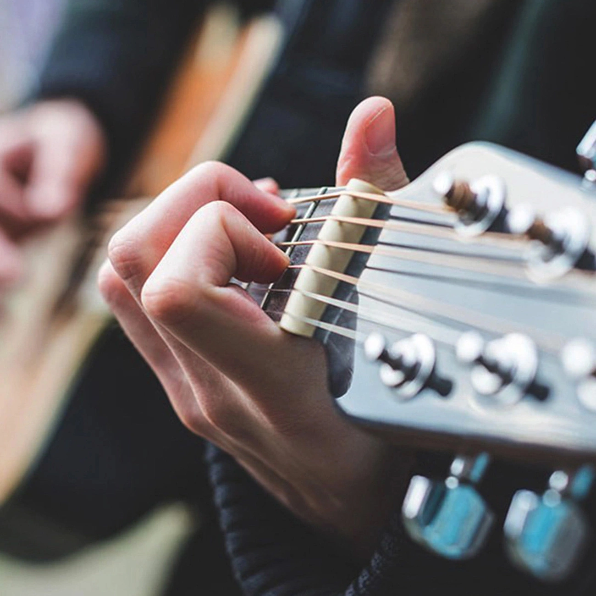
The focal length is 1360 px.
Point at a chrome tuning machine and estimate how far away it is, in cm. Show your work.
Location: (449, 510)
Edge pixels: (434, 552), (471, 456)
Apparent span = √((471 - 434)² + (552 - 456)²) = 103 px
True span ≈ 2.5 cm
Depth = focal length × true span / apparent span = 1360 × 2.5 / 103 = 33.0 cm
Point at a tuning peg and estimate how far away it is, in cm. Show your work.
Location: (549, 526)
Edge pixels: (530, 572), (583, 466)
Apparent span = √((583 - 530)² + (572 - 466)²) = 119 px
True span ≈ 2.6 cm
Depth = focal length × true span / apparent span = 1360 × 2.6 / 119 = 29.7 cm
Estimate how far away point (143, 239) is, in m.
0.421
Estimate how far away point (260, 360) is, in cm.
39.2
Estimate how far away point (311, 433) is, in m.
0.421
